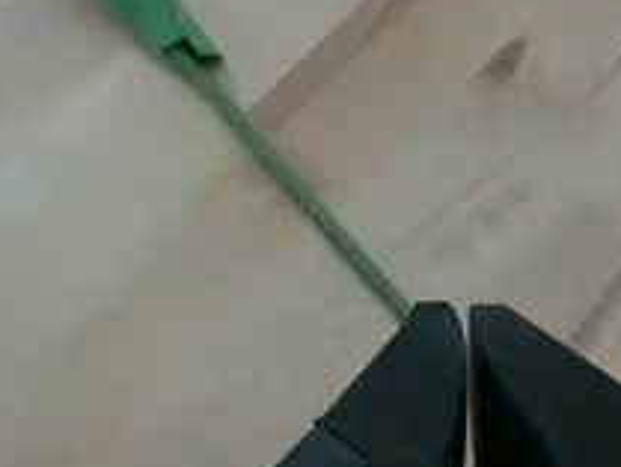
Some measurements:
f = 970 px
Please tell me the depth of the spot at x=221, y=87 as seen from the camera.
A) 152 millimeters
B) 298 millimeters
B) 298 millimeters
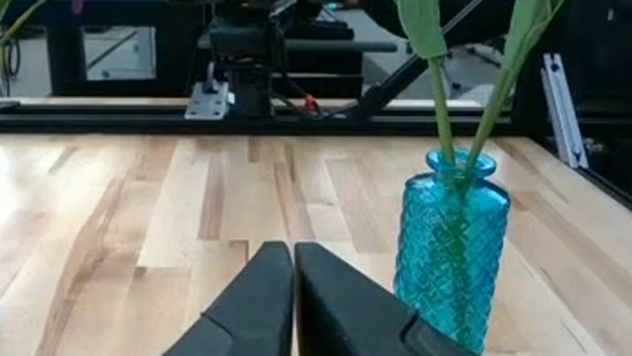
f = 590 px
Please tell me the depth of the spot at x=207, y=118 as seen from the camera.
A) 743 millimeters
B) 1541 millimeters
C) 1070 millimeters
A) 743 millimeters
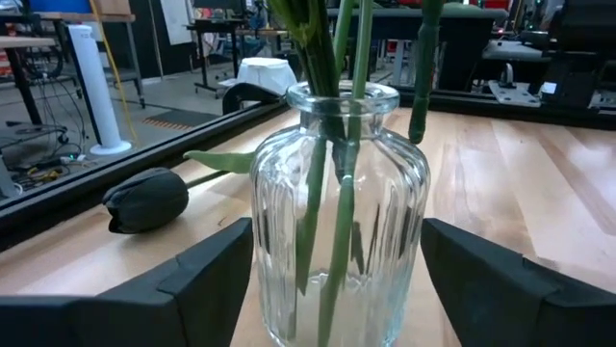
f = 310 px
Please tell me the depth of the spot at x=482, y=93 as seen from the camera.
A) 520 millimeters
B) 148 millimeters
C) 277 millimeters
A) 520 millimeters
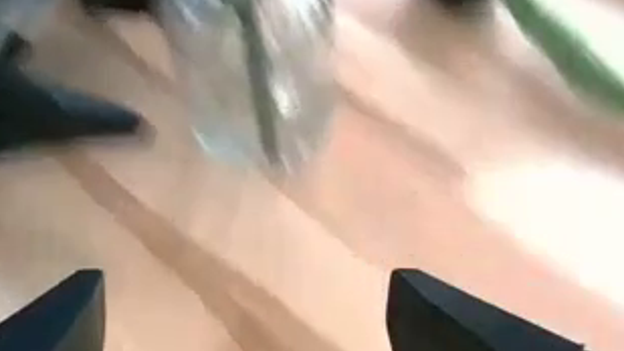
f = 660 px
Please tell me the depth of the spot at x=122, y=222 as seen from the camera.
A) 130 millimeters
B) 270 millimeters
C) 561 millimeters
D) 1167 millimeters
B) 270 millimeters
